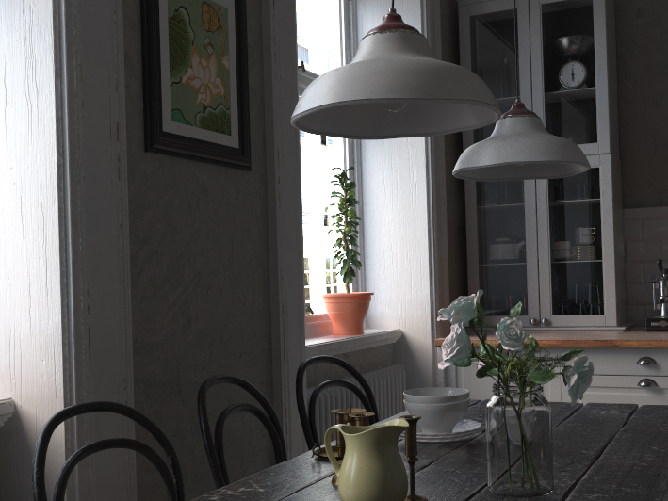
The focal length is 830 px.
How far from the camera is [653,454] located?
196 centimetres

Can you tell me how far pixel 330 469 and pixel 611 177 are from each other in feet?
9.48

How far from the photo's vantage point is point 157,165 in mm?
2376

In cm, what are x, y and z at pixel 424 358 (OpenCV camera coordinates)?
(47, 56, 427)

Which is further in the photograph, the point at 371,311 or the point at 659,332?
the point at 371,311

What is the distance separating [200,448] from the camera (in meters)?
2.49

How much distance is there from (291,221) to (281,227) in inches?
3.2

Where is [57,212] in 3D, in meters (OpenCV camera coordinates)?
(-0.66, -0.09, 2.03)

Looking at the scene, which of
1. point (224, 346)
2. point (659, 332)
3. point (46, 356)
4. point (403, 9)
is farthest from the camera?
point (403, 9)

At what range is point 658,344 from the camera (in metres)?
3.69

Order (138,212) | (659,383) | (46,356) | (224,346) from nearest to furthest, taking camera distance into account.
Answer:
(46,356) < (138,212) < (224,346) < (659,383)

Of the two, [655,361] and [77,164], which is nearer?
[77,164]

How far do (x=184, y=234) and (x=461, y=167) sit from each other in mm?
831

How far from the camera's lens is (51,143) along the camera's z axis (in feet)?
6.72

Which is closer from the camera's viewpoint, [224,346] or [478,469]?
[478,469]

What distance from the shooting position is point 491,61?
460 cm

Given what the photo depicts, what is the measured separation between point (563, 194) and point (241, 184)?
88.5 inches

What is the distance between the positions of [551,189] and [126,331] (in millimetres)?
2876

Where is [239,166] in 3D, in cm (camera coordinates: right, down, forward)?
(-30, -27, 272)

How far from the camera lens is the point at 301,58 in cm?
1145

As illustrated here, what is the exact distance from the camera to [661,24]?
15.0 ft

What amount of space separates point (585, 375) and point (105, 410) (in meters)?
1.06

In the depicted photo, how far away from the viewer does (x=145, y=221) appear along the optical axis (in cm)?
232
